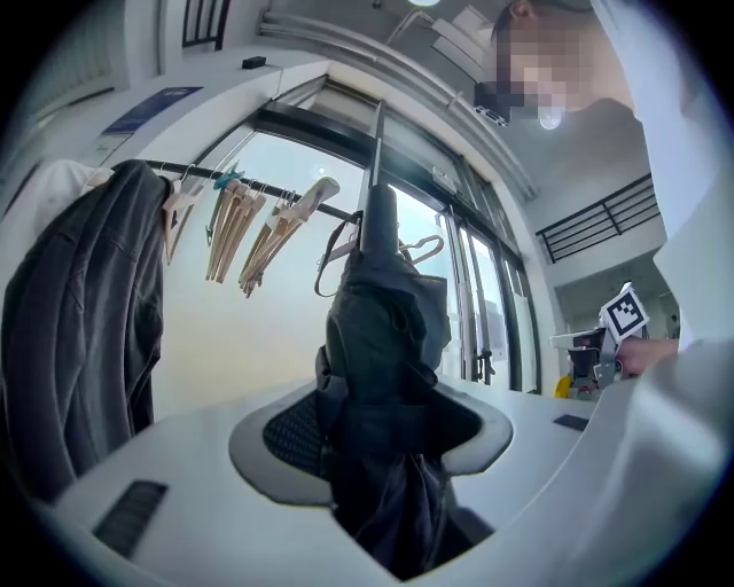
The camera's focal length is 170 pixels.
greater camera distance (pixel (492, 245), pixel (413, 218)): pixel (492, 245)
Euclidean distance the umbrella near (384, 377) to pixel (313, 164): 1259 millimetres
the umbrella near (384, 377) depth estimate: 89 millimetres
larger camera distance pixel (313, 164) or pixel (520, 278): pixel (520, 278)
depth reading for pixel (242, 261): 589 millimetres
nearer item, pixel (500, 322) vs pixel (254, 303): pixel (254, 303)
